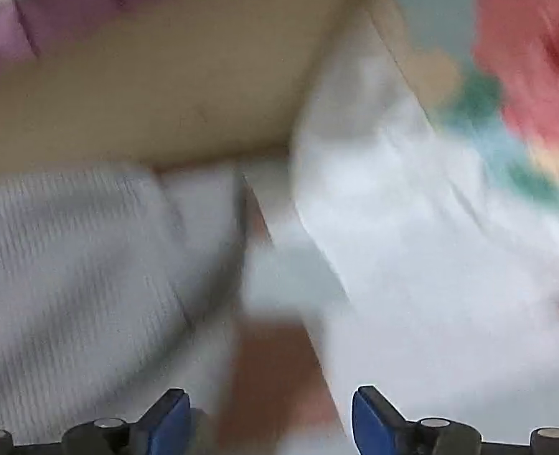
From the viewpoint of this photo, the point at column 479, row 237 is 323 mm away.
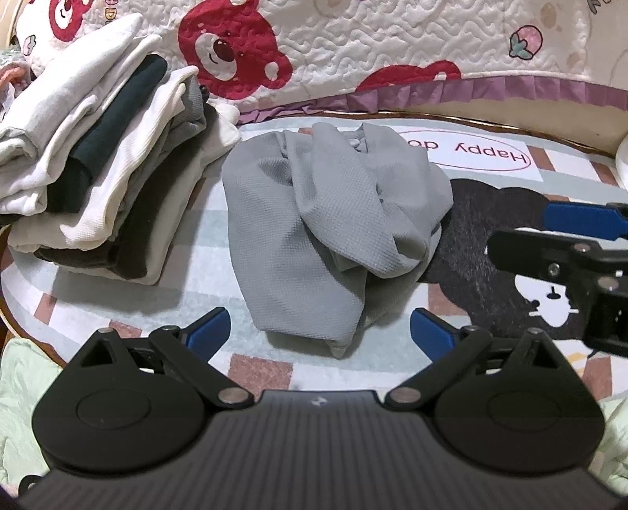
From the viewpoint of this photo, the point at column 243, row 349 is 296 mm away.
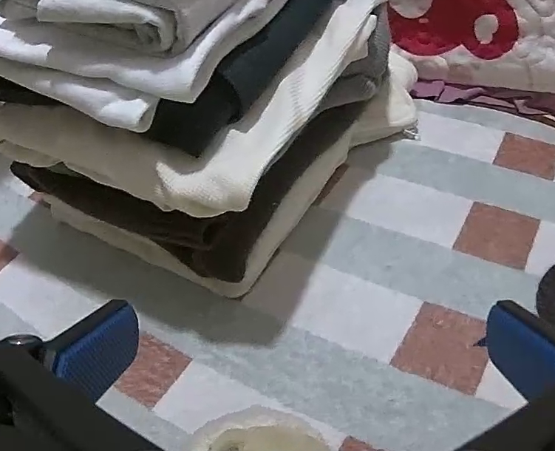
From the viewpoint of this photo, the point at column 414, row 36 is 657 mm away.
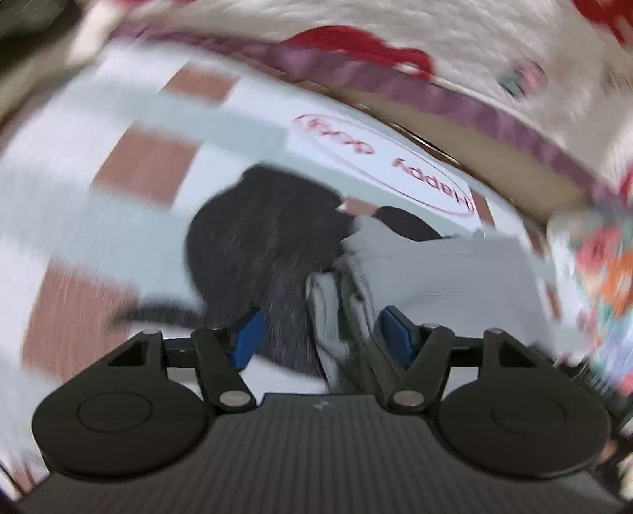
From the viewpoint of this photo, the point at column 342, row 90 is 356 mm away.
